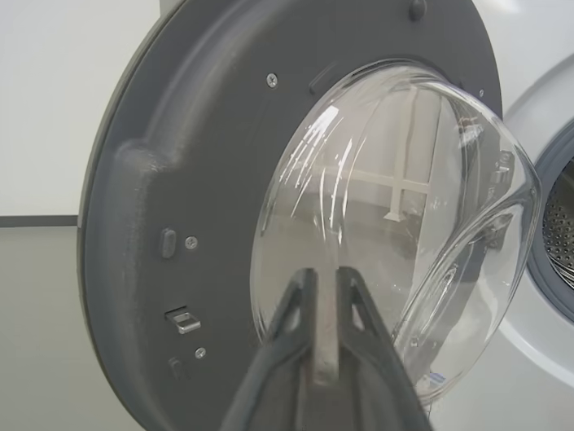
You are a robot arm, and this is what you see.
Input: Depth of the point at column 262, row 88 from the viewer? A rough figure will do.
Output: ~0.22 m
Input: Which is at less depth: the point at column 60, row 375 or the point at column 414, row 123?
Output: The point at column 414, row 123
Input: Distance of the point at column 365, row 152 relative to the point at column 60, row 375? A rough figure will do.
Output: ~0.78 m
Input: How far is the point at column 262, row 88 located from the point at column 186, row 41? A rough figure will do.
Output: ~0.04 m
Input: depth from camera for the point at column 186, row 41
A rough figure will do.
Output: ~0.21 m
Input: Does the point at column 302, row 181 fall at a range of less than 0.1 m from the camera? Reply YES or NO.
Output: NO
